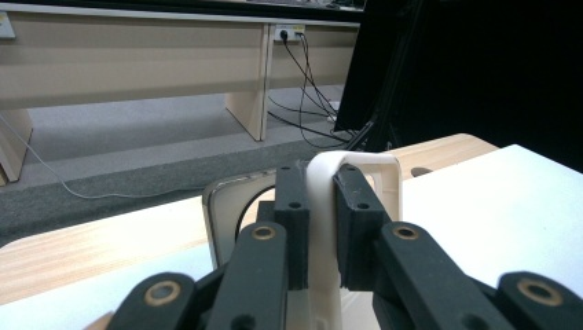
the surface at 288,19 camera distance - 1094 mm
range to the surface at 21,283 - 262 mm
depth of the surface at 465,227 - 358 mm
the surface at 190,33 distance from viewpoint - 1321 mm
